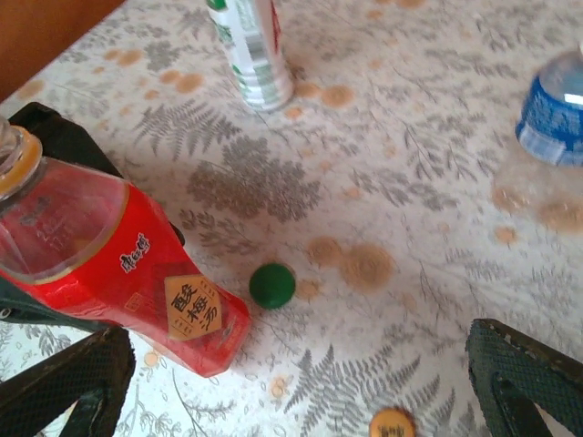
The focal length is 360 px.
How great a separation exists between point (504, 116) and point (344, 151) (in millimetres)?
165

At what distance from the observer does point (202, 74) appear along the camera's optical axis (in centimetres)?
49.8

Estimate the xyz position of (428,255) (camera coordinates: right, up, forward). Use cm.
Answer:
(11.6, -2.9, 30.3)

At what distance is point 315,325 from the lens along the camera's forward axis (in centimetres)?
29.2

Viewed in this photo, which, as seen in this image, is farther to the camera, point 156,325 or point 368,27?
point 368,27

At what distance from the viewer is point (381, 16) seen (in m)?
0.483

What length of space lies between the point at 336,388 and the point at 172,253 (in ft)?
0.573

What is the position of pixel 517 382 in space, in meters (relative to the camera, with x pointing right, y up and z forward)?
(0.048, -0.035, 0.075)

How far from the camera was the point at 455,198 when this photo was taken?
325 mm

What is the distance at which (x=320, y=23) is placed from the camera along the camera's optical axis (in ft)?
1.653

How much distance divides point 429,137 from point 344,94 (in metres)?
0.117

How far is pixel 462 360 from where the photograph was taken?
25.9 cm

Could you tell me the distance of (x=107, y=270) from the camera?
132mm

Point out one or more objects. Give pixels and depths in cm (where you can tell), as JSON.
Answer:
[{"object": "green cap", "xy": [272, 285], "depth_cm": 31.3}, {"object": "orange cap", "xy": [393, 424]}]

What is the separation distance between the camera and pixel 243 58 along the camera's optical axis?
0.365 m

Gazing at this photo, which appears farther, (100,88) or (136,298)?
(100,88)

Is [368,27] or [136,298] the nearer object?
[136,298]

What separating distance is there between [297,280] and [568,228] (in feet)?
0.758
